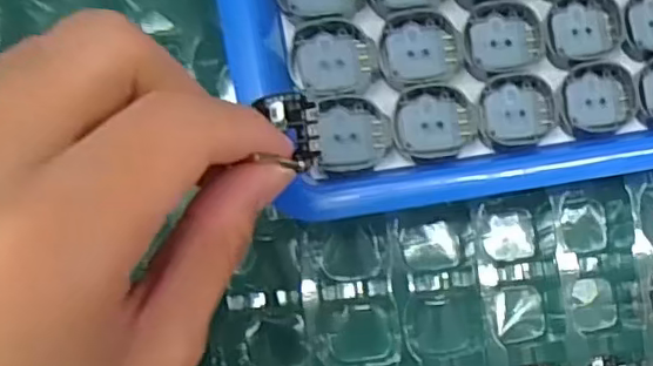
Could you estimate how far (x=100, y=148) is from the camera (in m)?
0.14

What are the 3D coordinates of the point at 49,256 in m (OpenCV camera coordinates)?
(-0.045, 0.013, 0.129)

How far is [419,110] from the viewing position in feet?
0.79

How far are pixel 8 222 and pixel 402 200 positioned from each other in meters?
0.14

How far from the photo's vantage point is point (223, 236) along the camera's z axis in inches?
6.75

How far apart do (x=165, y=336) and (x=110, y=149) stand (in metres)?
0.04

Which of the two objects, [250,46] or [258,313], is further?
[258,313]

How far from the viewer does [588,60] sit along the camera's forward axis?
0.24 meters

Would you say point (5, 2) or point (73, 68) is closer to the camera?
point (73, 68)

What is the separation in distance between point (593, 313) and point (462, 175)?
8.1cm

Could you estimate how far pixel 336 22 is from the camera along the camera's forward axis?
0.25 metres

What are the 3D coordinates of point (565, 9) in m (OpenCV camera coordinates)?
(0.088, -0.064, 0.243)

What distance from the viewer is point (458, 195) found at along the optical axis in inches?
9.86

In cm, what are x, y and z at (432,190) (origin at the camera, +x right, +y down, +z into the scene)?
(4.0, 0.3, 24.9)

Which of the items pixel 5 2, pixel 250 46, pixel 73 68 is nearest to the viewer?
pixel 73 68

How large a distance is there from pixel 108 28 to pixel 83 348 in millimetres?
67

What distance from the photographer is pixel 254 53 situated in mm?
236

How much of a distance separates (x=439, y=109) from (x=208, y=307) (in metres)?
0.11

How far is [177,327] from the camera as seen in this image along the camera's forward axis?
0.16m

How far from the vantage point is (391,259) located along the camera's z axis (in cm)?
26.7

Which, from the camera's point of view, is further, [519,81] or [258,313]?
[258,313]

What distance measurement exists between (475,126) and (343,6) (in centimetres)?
6.1

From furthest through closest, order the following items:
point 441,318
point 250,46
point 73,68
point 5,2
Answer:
1. point 5,2
2. point 441,318
3. point 250,46
4. point 73,68
